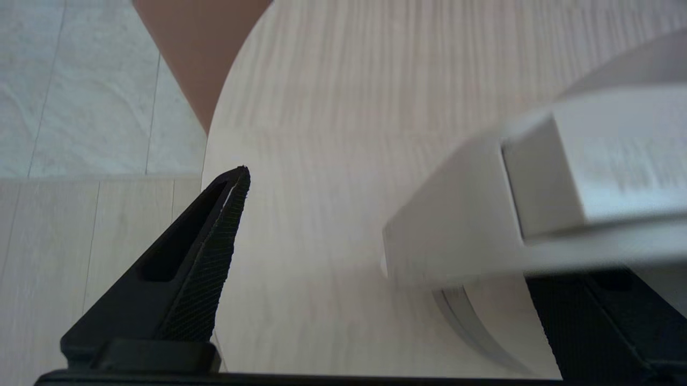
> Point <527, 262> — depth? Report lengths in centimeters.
6.3 cm
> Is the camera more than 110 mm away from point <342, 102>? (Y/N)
Y
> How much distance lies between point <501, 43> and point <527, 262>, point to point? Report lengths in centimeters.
29.3 cm
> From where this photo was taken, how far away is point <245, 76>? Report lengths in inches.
10.2 in
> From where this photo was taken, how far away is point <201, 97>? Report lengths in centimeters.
67.9 cm
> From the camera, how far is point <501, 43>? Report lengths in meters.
0.298 m
